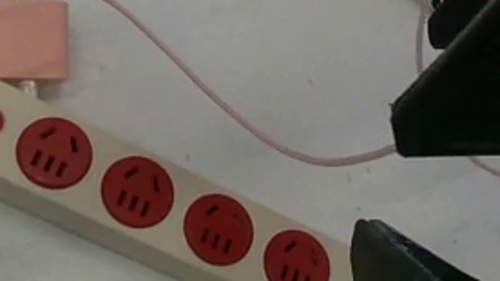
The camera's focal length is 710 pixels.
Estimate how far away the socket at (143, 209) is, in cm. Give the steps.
Actual size: about 5.0 cm
Edges: (124, 253), (166, 161)
Apparent size = sqrt((166 - 124)^2 + (253 - 161)^2) = 101 px
Distance from the camera = focal length * actual size / apparent size = 710 * 5.0 / 101 = 35.1 cm
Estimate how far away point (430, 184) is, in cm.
44.3
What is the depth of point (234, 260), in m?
0.346
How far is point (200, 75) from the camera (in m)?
0.426
